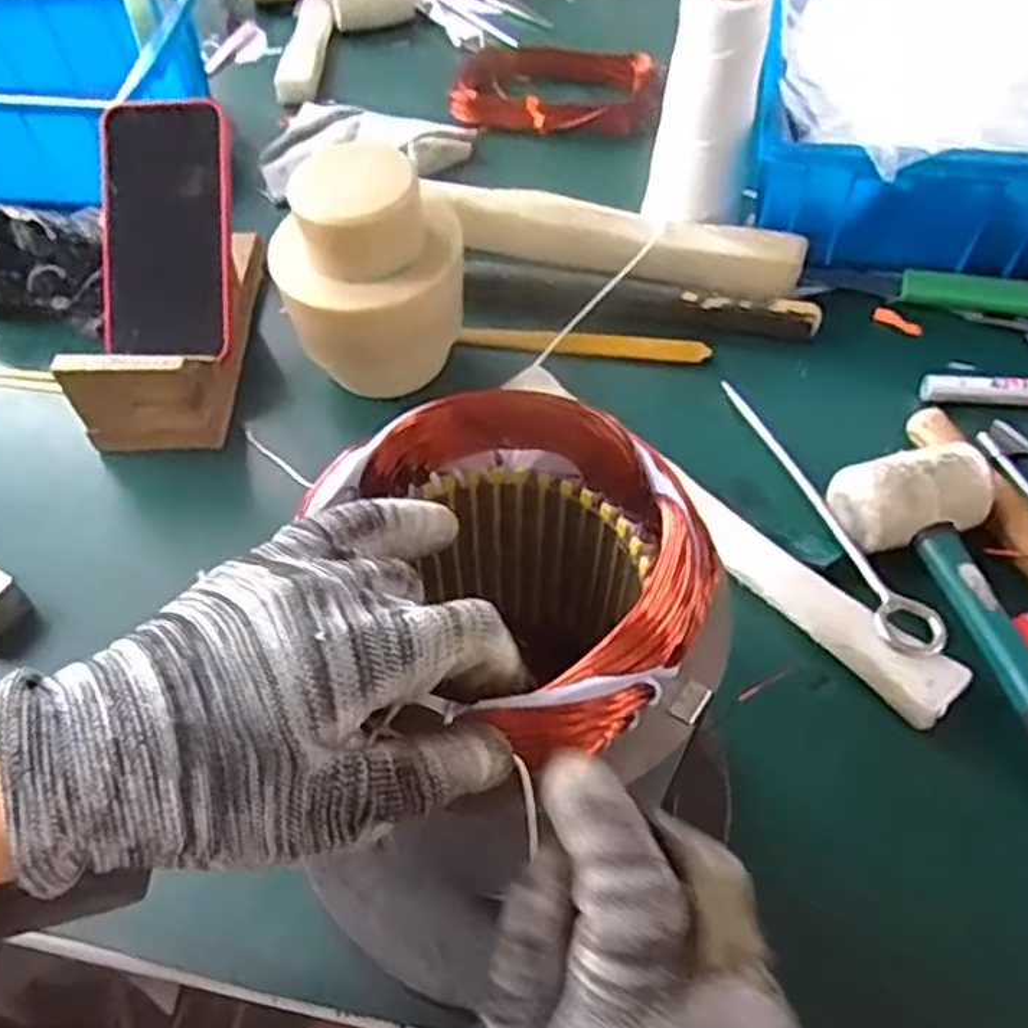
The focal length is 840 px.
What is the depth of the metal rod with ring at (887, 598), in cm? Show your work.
Endpoints: (722, 391), (947, 641)
True span ≈ 18.3 cm
Span in pixels = sqrt((947 - 722)^2 + (641 - 391)^2) = 336 px
Distance from the camera = focal length * true span / span in pixels = 840 * 18.3 / 336 = 45.8 cm
